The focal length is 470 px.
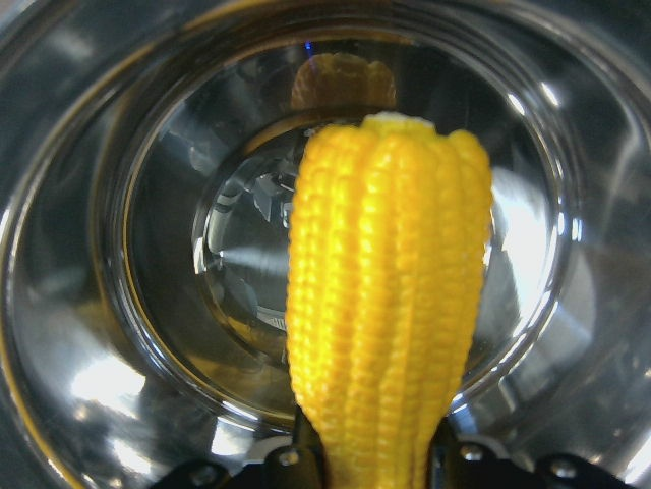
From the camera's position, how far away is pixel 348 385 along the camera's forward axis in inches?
4.70

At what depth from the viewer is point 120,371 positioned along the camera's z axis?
19.4cm

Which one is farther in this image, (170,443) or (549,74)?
(170,443)

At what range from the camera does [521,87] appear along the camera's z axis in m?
0.170

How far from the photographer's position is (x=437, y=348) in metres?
0.119

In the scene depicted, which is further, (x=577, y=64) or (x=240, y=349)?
(x=240, y=349)

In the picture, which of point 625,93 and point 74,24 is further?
point 625,93

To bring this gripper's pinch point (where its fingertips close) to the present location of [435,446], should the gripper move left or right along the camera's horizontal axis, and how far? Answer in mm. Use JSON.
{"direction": "right", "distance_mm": 18}

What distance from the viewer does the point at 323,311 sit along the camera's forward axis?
0.117m

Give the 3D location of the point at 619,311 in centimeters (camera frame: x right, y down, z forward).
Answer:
(11.7, 2.7, 18.9)

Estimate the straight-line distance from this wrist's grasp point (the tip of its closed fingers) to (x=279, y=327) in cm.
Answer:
8.5

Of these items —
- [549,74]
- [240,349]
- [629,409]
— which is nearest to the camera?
[549,74]

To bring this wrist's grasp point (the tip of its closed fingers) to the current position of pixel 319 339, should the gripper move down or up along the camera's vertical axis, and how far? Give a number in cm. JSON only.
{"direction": "up", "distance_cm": 3.4}

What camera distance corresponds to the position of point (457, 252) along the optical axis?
0.373ft

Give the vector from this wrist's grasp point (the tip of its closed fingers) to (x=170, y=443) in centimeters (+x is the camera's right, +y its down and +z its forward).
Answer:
(-8.0, 2.7, 4.1)

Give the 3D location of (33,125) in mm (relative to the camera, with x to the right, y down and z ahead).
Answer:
(-79, -31, 125)

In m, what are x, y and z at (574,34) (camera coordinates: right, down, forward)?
(0.068, -0.058, 0.131)

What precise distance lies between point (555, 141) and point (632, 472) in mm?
124

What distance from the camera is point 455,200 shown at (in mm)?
111

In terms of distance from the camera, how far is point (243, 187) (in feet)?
0.683

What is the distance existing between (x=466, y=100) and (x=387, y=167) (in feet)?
0.313

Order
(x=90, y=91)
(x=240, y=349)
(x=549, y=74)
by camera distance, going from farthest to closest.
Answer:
1. (x=240, y=349)
2. (x=549, y=74)
3. (x=90, y=91)

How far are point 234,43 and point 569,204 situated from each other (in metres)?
0.147

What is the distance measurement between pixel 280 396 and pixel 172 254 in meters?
0.087

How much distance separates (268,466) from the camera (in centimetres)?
11.0

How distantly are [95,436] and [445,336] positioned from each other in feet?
0.442

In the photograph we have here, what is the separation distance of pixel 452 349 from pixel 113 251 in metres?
0.141
